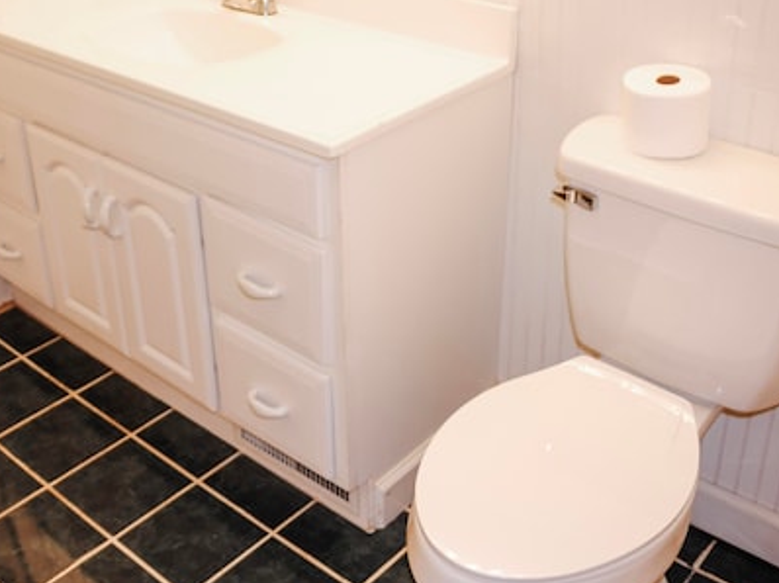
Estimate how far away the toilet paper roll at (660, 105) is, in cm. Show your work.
Edge pixels: (666, 63), (666, 160)
Real span ≈ 13.9 cm
Span in the image = 160 − 63 = 97 px
Focal length ≈ 1040 px
Distance = focal length × real span / span in the image = 1040 × 13.9 / 97 = 149.0 cm
